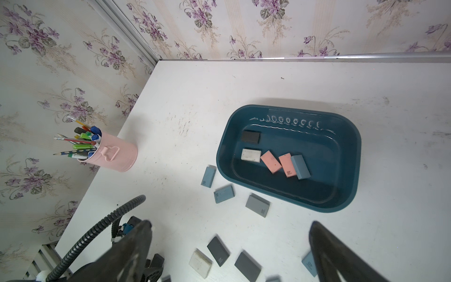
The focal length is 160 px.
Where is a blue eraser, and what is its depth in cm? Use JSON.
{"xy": [224, 194], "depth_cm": 35.8}
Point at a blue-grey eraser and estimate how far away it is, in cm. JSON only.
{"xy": [303, 172], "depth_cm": 31.1}
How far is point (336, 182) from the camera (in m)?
0.298
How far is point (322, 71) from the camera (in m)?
0.400
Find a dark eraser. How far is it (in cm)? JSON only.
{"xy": [249, 136], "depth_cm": 38.6}
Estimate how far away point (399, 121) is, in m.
0.305
